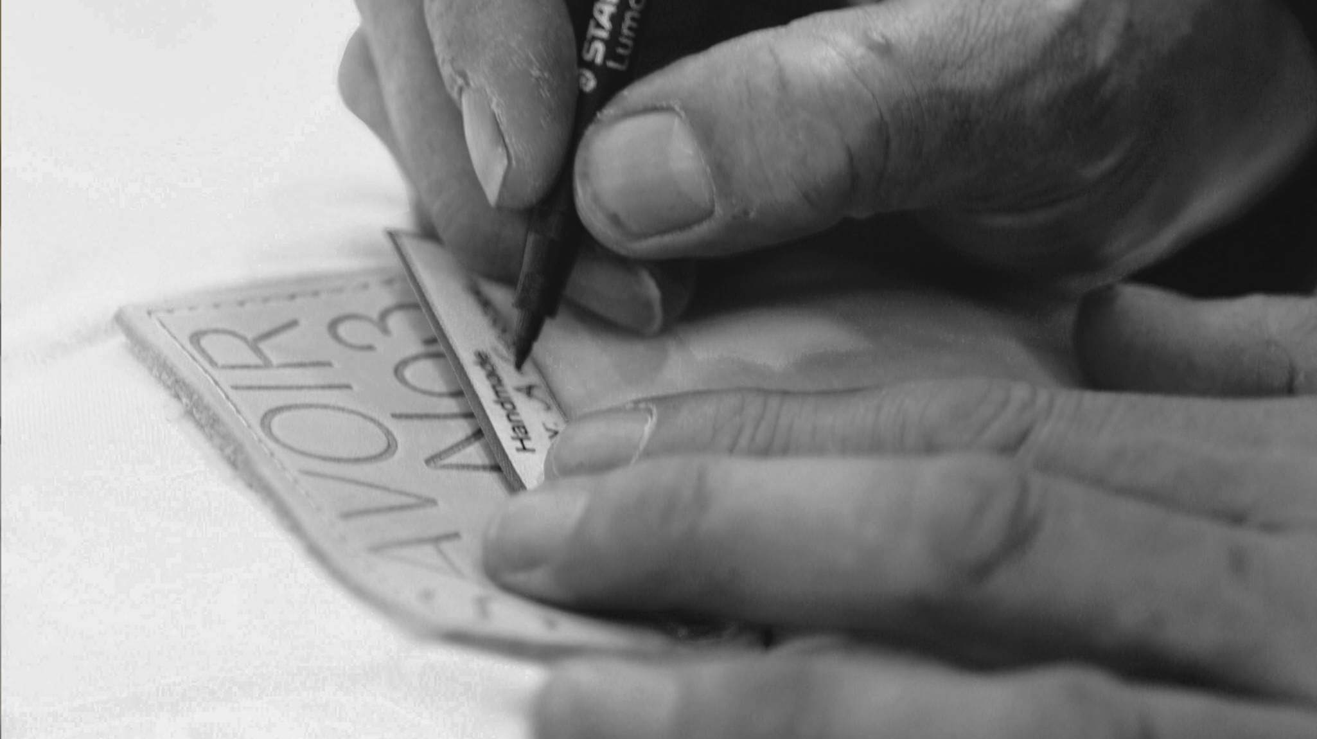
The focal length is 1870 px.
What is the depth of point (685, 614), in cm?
20.9
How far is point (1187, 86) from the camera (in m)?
0.287
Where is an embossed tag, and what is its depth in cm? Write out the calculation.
Pixel: (367, 445)
Opposite edges: (202, 295), (664, 647)
Size in the image = √((664 - 202)² + (647 - 295)²) = 581 px
True size ≈ 7.5 cm
Distance = focal length × true size / size in the image = 1870 × 7.5 / 581 = 24.1 cm
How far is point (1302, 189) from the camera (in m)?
0.332
